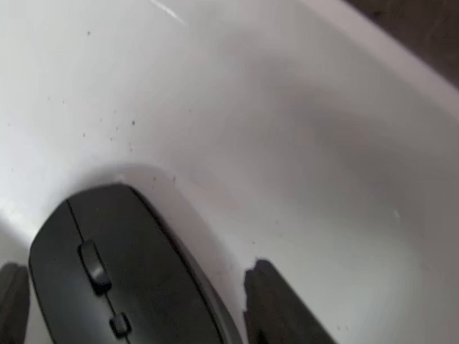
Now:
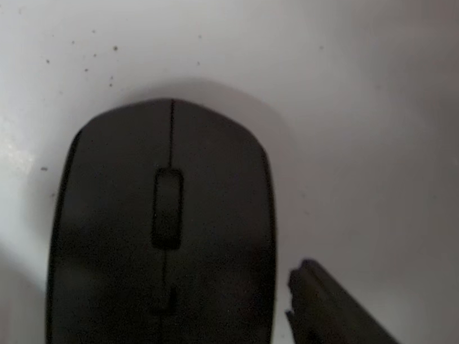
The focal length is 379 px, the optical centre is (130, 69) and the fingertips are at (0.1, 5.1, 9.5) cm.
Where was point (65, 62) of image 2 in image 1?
[96, 135]
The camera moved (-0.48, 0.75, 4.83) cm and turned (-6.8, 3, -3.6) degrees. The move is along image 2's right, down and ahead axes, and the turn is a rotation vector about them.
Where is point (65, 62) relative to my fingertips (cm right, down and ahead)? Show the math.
Same point in image 1: (96, 135)
Lens distortion: small, but non-square pixels can throw off triangulation
Depth by eye ≈ 11.3 cm
Right of the camera = (x − centre x) × depth / focal length = (65 − 130) × 11.3 / 379 = -1.9 cm
Down from the camera = (y − centre y) × depth / focal length = (62 − 69) × 11.3 / 379 = -0.2 cm
Offset = (right, down, depth) − fingertips = (-1.9, -0.2, 11.3) − (0.1, 5.1, 9.5) = (-2.0, -5.3, 1.8) cm
If I closed now, would that point be between the fingertips? no
